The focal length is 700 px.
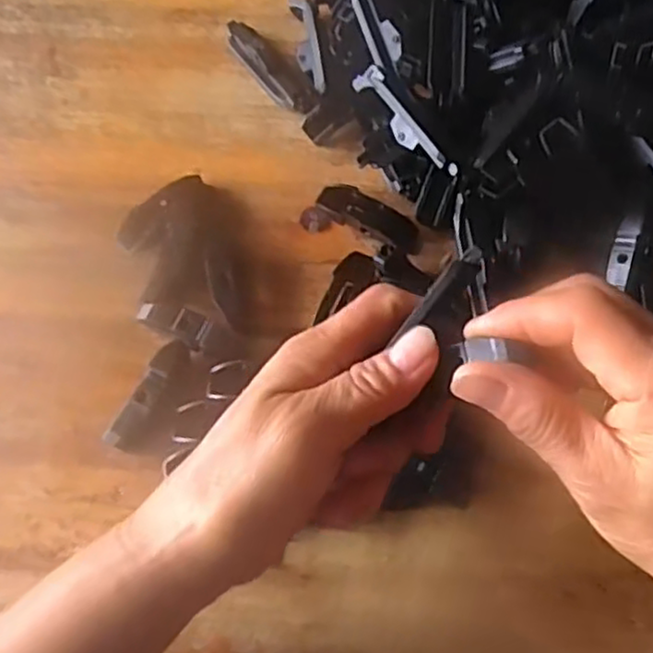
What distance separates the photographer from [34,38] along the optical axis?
0.430 metres

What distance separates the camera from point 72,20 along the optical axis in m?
0.432

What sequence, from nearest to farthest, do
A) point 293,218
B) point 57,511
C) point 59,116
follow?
point 57,511 → point 293,218 → point 59,116

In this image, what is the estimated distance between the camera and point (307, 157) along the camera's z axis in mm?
376

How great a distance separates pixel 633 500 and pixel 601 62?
0.222 metres

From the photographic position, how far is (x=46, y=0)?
1.442ft

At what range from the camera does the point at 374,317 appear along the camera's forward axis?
0.248 meters

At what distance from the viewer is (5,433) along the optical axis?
13.57 inches

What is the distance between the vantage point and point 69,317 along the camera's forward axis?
14.12 inches

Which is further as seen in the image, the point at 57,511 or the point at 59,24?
the point at 59,24

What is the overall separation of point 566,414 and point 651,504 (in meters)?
0.036

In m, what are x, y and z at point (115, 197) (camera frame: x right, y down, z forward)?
(-0.103, -0.067, 0.378)

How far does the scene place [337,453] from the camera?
0.229 metres

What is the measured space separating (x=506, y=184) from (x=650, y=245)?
0.246ft

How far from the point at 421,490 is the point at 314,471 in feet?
0.299

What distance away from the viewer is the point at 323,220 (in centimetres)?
36.3

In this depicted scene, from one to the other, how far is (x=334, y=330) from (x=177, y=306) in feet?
0.388

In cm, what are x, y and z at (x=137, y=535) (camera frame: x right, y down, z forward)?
(-5.6, 6.5, 23.3)

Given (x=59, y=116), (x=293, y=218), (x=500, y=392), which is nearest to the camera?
(x=500, y=392)

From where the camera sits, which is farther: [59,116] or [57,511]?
[59,116]

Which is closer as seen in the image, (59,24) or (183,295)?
(183,295)

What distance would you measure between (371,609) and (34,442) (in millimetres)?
168

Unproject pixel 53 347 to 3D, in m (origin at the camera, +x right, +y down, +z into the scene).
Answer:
(-0.124, 0.009, 0.355)
